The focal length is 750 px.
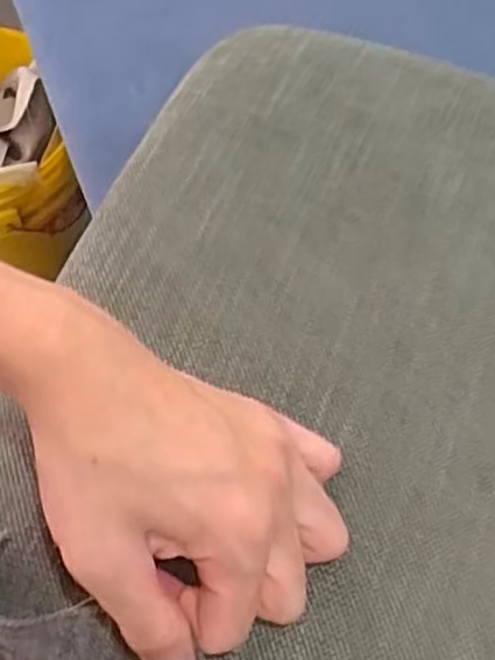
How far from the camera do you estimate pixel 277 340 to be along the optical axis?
13.79 inches

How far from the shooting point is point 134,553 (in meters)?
0.260

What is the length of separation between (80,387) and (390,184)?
8.22 inches

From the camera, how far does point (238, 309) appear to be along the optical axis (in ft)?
1.160

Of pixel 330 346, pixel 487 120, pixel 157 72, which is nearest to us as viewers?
pixel 330 346

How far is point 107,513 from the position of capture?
255 millimetres

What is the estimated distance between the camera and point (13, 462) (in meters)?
0.321

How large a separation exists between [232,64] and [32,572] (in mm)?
289

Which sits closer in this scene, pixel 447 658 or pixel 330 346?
pixel 447 658

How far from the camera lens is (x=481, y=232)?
38.3 centimetres

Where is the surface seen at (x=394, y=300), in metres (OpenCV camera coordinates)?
(0.070, -0.014, 0.362)

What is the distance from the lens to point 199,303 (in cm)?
35.4

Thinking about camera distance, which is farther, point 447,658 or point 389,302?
point 389,302

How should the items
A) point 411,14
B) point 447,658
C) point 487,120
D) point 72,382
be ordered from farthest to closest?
point 411,14, point 487,120, point 447,658, point 72,382

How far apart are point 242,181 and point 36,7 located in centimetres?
26.4

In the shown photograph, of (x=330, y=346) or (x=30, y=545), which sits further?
(x=330, y=346)

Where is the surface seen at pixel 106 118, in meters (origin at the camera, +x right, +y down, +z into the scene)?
(-0.096, -0.144, 0.504)

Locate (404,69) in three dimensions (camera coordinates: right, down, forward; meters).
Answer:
(0.093, -0.154, 0.441)

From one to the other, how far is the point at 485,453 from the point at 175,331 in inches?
5.80

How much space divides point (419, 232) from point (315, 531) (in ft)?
0.535

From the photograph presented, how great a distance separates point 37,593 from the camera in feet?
0.995

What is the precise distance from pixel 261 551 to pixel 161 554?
3.7 centimetres

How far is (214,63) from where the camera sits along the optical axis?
429mm
